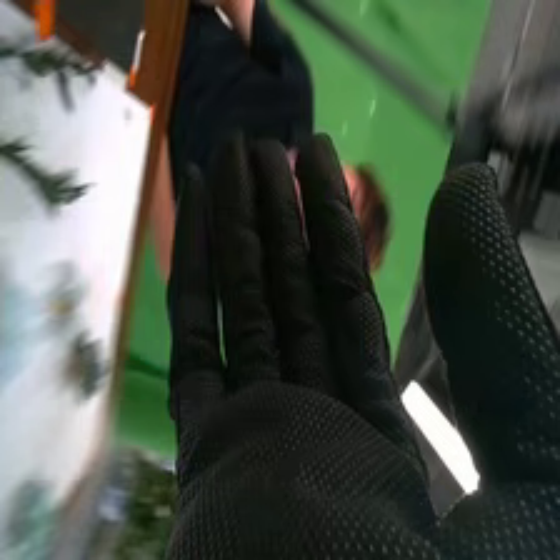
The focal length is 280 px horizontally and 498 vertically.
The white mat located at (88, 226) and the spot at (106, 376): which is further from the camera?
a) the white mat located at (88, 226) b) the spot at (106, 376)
b

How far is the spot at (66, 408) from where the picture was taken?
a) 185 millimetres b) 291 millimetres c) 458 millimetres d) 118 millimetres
b

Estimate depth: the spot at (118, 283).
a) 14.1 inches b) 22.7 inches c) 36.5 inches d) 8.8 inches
a

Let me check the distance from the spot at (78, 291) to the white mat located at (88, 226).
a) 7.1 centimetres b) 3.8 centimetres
b

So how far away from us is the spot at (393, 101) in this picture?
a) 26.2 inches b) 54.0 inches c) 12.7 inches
b

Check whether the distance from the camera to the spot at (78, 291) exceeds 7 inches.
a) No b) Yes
b

